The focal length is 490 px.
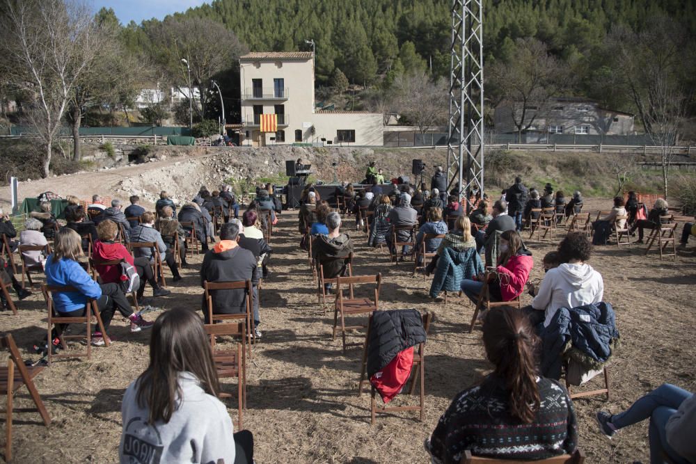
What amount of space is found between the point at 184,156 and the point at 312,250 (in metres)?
25.4

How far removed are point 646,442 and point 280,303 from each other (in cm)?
452

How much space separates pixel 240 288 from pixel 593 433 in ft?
10.6

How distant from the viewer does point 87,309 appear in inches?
184

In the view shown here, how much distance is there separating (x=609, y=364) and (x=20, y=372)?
16.4 feet

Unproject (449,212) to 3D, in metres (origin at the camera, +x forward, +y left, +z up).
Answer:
(9.92, -2.07, 0.39)

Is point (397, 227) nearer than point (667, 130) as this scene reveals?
Yes

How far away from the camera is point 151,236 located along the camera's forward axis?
681 cm

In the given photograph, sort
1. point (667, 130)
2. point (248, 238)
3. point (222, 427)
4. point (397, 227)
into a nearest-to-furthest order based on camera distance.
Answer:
point (222, 427) < point (248, 238) < point (397, 227) < point (667, 130)

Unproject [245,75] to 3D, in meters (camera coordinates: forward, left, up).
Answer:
(41.06, 8.61, 13.13)

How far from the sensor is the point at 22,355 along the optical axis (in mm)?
4984

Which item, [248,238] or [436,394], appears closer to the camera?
[436,394]

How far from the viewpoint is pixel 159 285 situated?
23.3ft

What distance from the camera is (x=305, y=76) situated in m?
41.0

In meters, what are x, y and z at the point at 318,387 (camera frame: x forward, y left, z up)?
(4.34, 0.26, -1.38)

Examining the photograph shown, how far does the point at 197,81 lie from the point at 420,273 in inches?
1802

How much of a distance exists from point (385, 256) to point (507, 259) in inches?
179

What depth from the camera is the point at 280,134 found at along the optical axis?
137 feet

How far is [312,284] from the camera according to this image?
25.4 feet

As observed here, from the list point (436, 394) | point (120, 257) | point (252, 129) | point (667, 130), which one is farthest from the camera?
point (252, 129)

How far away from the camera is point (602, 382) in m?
4.38

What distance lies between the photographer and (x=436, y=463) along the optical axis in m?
2.36

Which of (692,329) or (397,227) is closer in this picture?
(692,329)
